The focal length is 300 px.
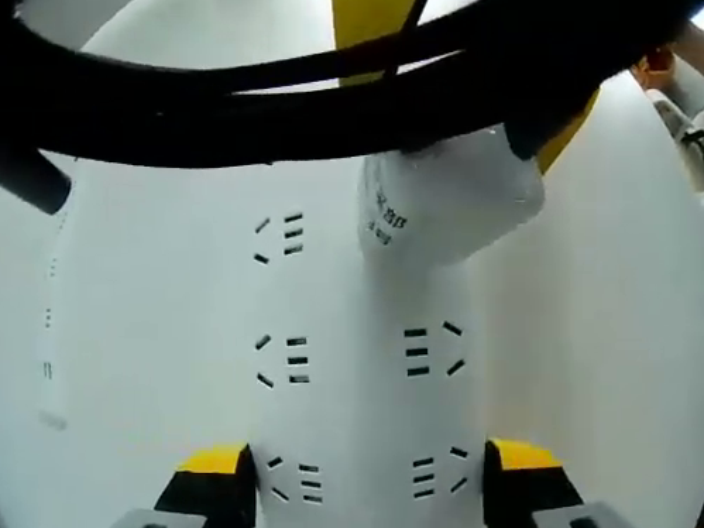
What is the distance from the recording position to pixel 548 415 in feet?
0.367

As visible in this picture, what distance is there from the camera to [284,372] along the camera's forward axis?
0.311ft

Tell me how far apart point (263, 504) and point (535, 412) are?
0.430 ft

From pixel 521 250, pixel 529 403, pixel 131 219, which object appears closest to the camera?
pixel 529 403

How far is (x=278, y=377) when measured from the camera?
0.095m

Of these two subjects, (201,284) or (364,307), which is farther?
(201,284)

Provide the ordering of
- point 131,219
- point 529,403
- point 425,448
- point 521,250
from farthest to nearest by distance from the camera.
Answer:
point 131,219
point 521,250
point 529,403
point 425,448

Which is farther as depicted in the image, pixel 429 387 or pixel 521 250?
pixel 521 250

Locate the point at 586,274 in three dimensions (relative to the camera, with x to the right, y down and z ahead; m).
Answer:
(0.131, 0.000, 0.131)

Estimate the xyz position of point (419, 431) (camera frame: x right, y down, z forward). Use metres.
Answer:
(0.022, 0.054, 0.084)

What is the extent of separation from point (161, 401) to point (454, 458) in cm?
14.9

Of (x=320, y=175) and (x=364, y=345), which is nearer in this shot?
(x=364, y=345)

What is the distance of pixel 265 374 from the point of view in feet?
0.317

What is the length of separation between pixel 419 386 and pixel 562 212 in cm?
13.6

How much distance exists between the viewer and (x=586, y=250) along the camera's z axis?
5.32 inches

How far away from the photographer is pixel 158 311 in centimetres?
14.2

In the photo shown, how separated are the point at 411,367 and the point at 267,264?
63 millimetres

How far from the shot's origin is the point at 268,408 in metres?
0.093

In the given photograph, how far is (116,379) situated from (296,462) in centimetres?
13.8

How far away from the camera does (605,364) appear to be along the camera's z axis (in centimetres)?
11.5

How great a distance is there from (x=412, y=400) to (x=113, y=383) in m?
0.179

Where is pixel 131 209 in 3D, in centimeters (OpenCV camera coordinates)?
(-15.3, -4.4, 16.5)

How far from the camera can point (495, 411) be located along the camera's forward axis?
115 mm
